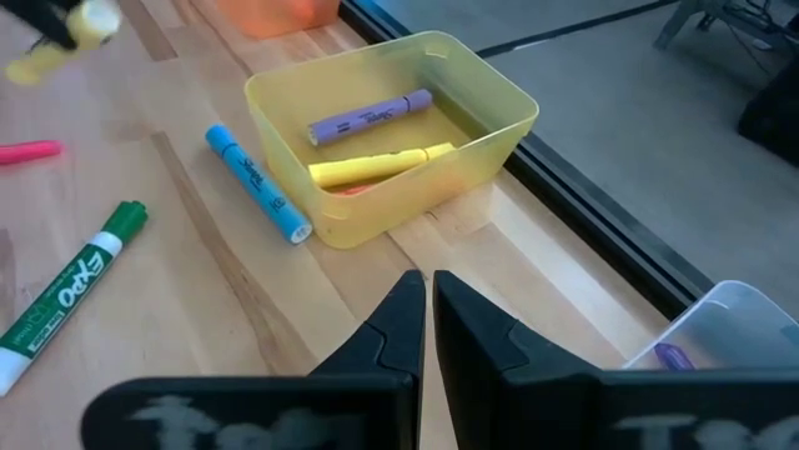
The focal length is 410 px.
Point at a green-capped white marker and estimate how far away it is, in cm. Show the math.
Pixel: (69, 296)
Edge pixels: (52, 284), (78, 305)
Size in pixels = √((78 − 52)² + (305 − 284)²) = 33 px
True size ≈ 1.7 cm
Depth = focal length × true size / size in pixels = 410 × 1.7 / 33 = 21.1 cm
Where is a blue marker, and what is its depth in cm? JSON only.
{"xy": [259, 183], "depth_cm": 28.3}
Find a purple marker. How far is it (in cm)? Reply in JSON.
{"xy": [371, 119], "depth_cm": 34.6}
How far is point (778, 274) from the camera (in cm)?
145.5
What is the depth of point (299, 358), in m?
0.231
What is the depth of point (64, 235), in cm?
25.5
